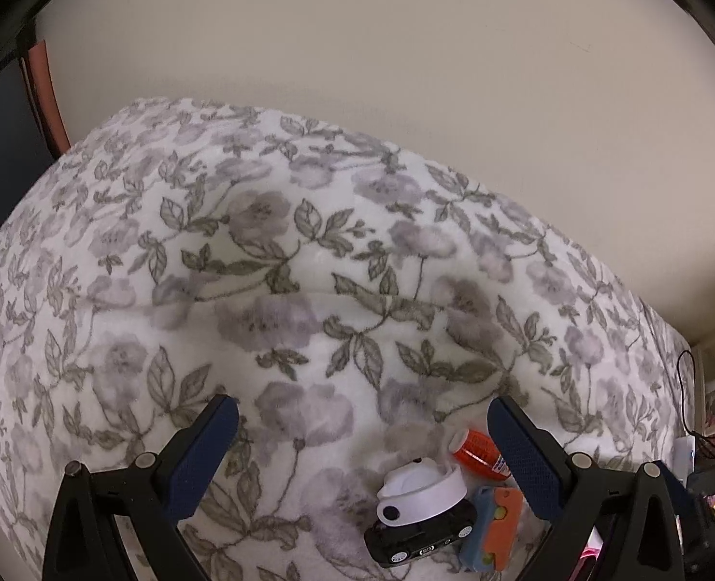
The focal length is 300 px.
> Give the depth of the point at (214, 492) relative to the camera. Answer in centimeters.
14.7 centimeters
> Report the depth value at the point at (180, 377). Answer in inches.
7.2 inches
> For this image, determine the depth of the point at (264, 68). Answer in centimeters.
33.6 centimeters
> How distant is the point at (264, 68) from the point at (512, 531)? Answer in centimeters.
59.9 centimeters
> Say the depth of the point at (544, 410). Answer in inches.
7.9 inches
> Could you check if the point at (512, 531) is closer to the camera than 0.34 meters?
Yep
